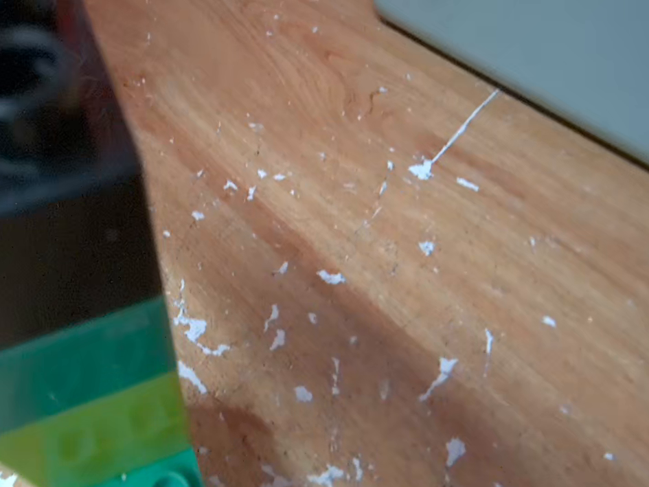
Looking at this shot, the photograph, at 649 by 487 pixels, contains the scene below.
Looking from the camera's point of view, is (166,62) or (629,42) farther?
(166,62)

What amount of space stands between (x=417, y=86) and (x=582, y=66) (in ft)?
0.230

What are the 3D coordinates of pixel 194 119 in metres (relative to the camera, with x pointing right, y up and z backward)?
(-0.070, 0.061, -0.242)

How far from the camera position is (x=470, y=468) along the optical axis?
16.3 centimetres

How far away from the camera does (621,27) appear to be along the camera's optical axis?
9.35 inches

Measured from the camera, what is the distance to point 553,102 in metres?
0.273

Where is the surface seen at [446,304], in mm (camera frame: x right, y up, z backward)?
(44, -23, -201)

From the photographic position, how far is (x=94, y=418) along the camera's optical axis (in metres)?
0.062

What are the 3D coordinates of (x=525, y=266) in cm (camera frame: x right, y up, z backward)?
(7.7, -1.0, -21.9)

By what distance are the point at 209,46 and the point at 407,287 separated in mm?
183

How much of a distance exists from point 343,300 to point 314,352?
2.6 cm

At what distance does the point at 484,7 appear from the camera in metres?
0.267

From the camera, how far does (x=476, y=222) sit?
230 mm

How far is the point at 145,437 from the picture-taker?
7.5 centimetres

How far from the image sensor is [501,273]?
215 millimetres

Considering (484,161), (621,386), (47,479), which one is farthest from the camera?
(484,161)

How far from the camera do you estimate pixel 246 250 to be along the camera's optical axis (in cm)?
19.8

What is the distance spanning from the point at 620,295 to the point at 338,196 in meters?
0.115

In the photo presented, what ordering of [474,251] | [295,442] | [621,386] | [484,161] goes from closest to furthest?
[295,442] < [621,386] < [474,251] < [484,161]

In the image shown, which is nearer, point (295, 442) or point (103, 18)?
point (295, 442)

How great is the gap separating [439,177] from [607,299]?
79 millimetres

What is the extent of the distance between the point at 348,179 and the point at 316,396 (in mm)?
104

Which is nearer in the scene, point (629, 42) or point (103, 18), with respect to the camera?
point (629, 42)
